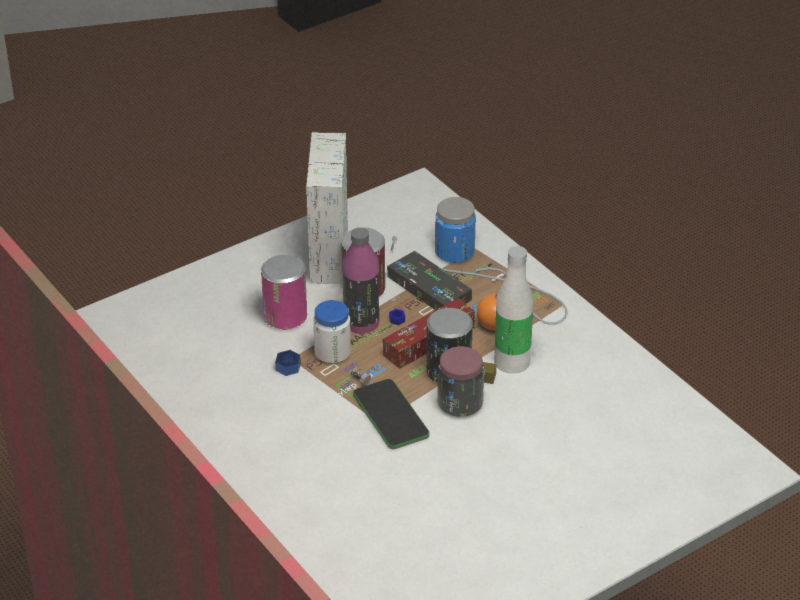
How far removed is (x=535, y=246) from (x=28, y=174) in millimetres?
1372

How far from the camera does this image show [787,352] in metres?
4.510

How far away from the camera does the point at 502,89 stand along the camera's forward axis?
538.5 cm

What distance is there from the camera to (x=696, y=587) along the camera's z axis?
393.9cm

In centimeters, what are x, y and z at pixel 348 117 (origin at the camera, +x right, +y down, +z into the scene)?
(-14.3, -50.7, 527.6)

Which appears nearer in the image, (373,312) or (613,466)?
(613,466)

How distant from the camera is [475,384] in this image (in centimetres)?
300.4

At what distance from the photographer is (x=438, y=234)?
3.324m

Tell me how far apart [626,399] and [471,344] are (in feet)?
0.875

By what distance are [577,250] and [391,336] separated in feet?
5.734

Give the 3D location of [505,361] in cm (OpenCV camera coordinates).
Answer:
(17.3, 10.1, 311.3)

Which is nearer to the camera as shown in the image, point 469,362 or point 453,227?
point 469,362

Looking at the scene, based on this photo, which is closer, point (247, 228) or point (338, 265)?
point (338, 265)

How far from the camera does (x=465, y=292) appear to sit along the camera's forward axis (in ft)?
10.653

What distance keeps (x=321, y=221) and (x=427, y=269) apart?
0.212 metres

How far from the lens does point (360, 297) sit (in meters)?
3.153

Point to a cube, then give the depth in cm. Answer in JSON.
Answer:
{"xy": [489, 372], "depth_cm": 309.2}

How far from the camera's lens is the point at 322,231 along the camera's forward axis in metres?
3.234
